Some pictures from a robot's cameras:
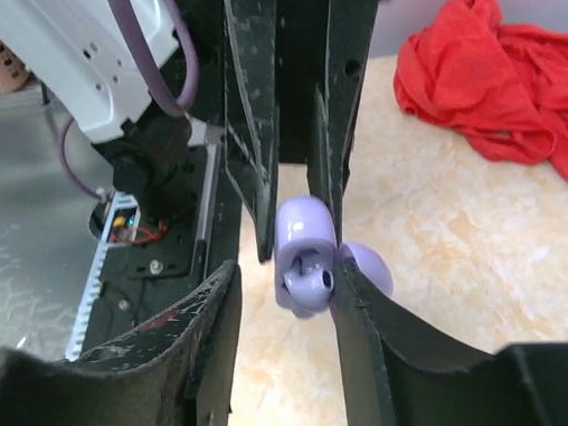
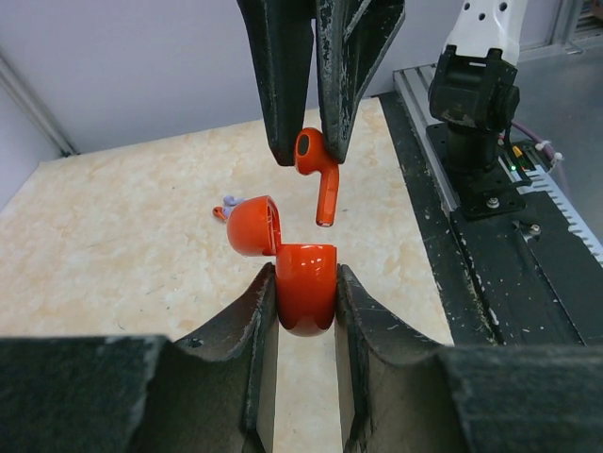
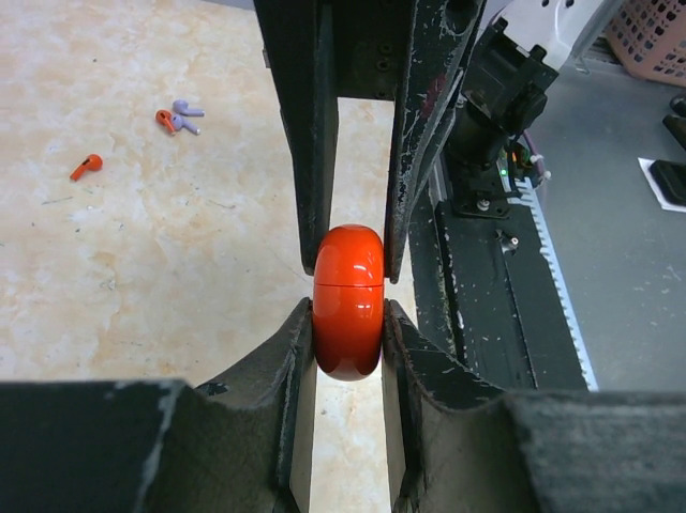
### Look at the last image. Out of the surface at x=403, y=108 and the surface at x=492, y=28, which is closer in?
The surface at x=403, y=108.

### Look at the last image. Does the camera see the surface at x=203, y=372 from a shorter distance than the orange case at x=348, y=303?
no

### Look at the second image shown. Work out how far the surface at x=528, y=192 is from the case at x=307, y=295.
My estimate is 16.7 inches.

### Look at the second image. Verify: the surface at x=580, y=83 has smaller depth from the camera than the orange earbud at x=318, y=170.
no

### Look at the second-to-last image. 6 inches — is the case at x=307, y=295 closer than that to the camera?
yes

